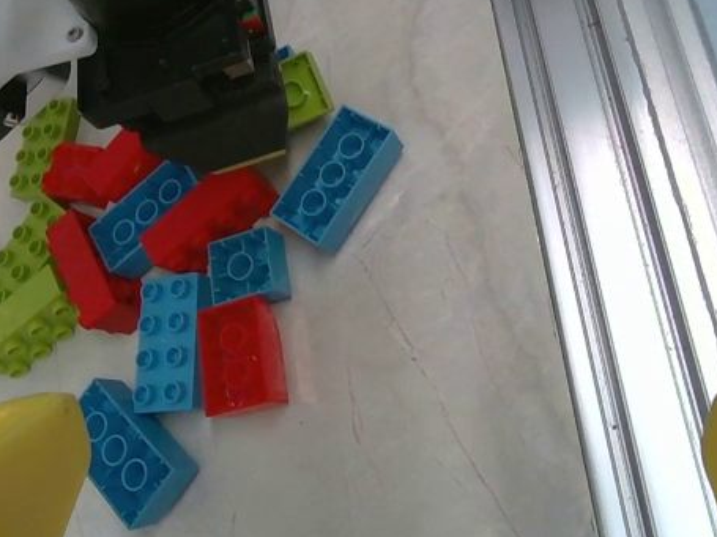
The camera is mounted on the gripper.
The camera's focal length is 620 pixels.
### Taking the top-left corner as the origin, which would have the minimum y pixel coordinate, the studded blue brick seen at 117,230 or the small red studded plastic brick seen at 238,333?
the studded blue brick

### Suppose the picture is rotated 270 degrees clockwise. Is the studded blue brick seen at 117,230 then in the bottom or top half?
bottom

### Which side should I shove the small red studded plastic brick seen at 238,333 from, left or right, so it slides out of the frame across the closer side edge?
right

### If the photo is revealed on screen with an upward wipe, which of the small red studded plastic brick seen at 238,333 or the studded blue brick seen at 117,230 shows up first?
the small red studded plastic brick

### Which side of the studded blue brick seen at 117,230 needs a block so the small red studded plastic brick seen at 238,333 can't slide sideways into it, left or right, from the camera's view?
right

